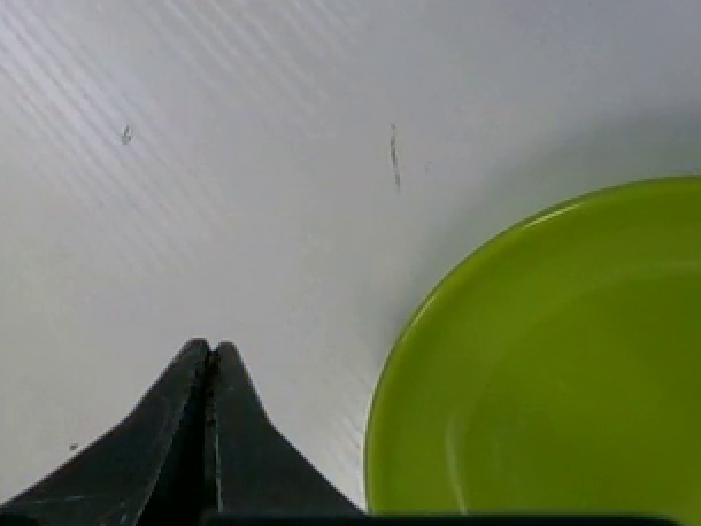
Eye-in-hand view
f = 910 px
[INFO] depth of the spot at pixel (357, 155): 22.7 centimetres
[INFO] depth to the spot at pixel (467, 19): 21.4 centimetres
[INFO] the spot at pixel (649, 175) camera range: 21.6 centimetres
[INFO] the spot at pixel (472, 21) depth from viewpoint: 21.4 centimetres
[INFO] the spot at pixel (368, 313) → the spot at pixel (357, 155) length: 4.2 centimetres
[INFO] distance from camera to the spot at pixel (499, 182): 22.2 centimetres
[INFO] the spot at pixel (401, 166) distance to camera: 22.6 centimetres
